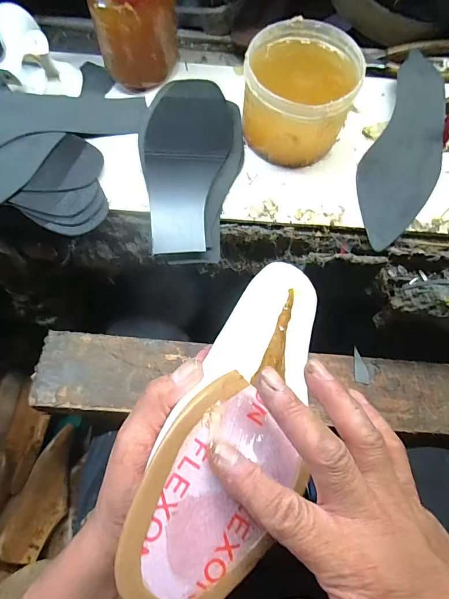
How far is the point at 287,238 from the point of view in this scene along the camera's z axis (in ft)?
1.207

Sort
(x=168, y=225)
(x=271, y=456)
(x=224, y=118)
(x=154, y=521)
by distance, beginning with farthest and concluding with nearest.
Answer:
(x=224, y=118) → (x=168, y=225) → (x=271, y=456) → (x=154, y=521)

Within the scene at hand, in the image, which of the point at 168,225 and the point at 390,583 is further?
the point at 168,225

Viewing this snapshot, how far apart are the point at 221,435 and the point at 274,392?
1.65 inches

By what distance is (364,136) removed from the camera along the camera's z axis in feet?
1.289

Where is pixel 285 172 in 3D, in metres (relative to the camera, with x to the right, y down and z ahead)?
(0.062, -0.129, 0.377)

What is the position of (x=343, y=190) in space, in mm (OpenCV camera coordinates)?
(119, -110, 372)

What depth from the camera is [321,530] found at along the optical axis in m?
0.181

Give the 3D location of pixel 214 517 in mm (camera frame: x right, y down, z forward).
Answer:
(-5, 121, 206)

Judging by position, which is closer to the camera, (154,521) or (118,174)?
(154,521)

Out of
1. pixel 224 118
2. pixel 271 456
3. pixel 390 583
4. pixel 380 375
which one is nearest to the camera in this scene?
pixel 390 583

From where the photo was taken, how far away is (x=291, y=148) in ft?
1.135

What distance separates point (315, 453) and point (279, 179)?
0.272 m

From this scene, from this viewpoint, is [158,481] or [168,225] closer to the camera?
[158,481]

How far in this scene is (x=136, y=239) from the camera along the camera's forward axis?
38.0 cm

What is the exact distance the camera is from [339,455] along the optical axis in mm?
190

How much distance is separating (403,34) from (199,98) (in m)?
0.244

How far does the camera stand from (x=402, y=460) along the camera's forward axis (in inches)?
8.67

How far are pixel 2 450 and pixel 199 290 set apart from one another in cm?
46.0

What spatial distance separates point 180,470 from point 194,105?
1.134 feet

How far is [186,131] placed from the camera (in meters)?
0.372

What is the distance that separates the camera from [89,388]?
412mm

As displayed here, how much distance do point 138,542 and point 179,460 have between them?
0.044 meters
